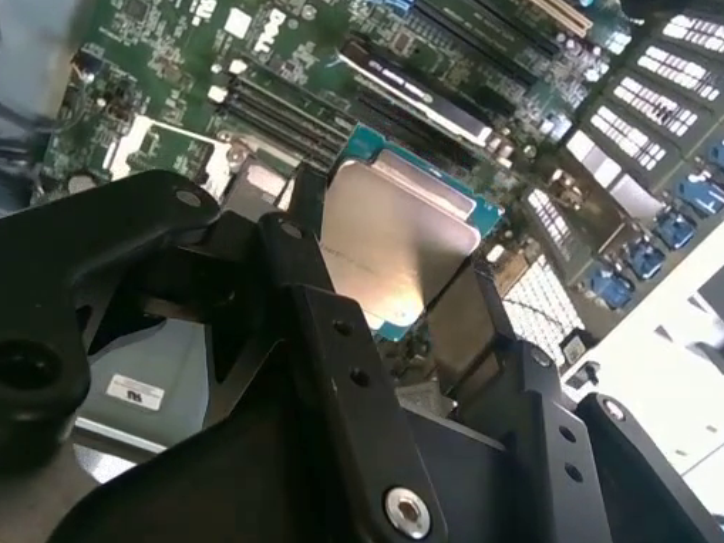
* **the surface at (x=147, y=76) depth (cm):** 34
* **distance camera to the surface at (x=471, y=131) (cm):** 29
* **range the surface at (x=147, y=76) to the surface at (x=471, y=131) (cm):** 20
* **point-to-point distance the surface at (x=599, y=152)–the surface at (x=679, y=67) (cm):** 6
